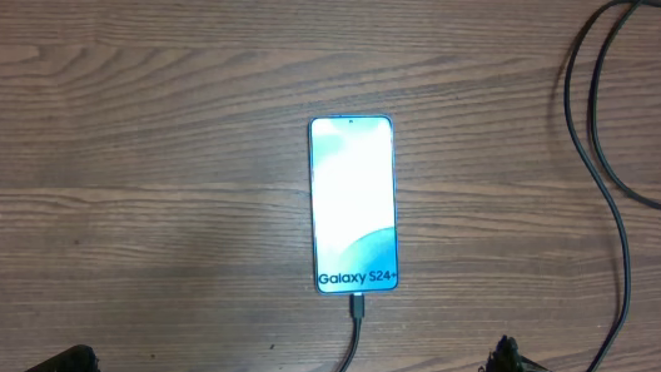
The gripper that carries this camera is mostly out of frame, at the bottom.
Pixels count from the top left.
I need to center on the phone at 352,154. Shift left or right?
right
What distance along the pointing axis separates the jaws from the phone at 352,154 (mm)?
around 283 mm
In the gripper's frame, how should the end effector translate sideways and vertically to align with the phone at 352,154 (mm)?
right 47 mm, down 30 mm
